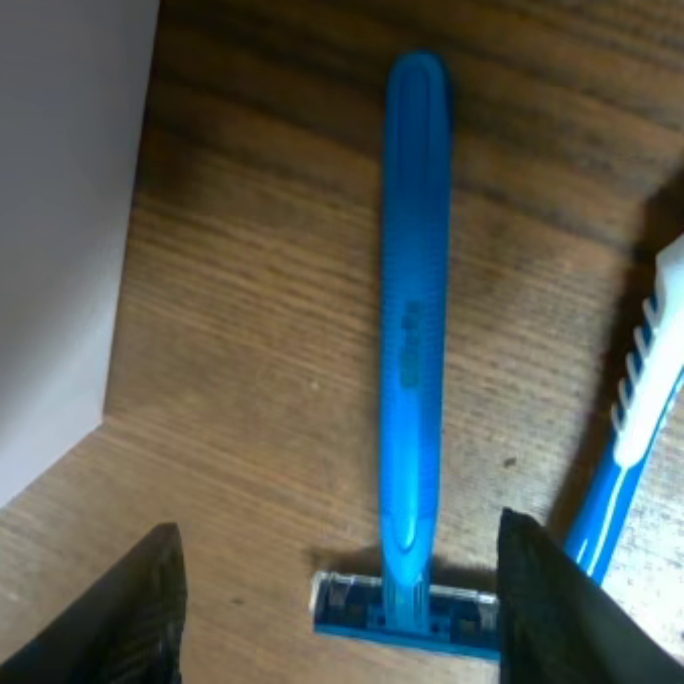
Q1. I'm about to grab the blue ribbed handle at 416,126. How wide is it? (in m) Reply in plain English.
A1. 0.011 m or so.

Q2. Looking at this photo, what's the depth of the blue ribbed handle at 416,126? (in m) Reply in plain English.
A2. I'd say 0.106 m.

